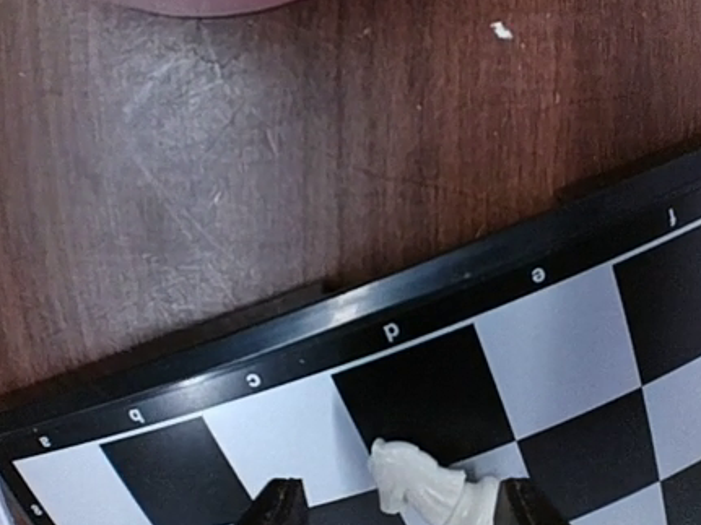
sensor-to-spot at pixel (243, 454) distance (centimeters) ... 12.0
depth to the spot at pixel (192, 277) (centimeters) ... 12.8
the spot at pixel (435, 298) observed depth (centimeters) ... 10.9
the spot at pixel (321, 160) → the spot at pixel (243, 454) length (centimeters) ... 6.9
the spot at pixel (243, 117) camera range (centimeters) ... 11.8
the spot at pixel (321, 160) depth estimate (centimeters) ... 11.9
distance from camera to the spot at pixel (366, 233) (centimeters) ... 12.3
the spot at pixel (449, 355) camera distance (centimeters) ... 11.2
